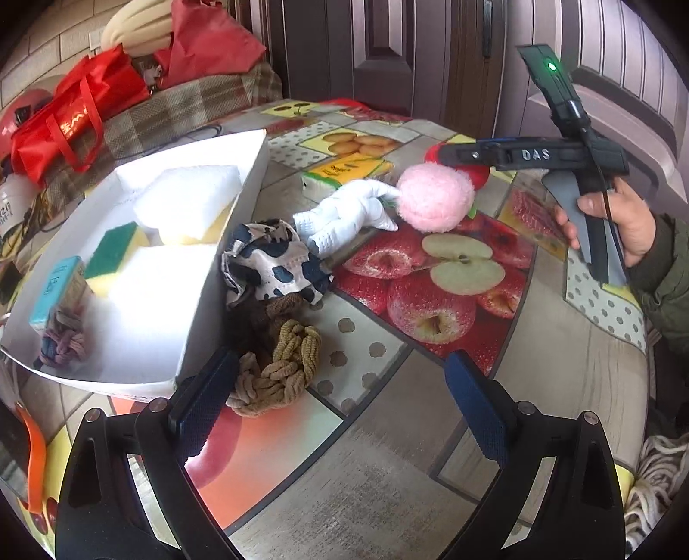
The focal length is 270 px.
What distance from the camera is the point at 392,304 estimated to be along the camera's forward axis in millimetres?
153

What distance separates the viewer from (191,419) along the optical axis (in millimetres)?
65

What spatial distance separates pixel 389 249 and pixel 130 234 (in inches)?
8.23

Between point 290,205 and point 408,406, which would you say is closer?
point 408,406

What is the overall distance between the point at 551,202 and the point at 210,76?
77.8 cm

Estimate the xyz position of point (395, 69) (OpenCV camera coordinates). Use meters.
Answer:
(0.158, -0.608, 0.561)

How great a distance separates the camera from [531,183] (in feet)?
0.888

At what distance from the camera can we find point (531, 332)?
0.135m

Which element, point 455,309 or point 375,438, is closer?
point 375,438

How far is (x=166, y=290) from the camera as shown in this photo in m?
0.147

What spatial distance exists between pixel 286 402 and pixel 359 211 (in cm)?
11.6

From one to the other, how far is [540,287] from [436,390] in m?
0.120

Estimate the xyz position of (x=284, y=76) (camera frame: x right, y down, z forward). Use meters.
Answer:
(-0.171, -0.633, 0.617)

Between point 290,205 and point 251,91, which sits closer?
point 290,205

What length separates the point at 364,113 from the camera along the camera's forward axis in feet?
1.412

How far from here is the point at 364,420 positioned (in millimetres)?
112

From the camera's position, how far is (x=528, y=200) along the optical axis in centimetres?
23.9
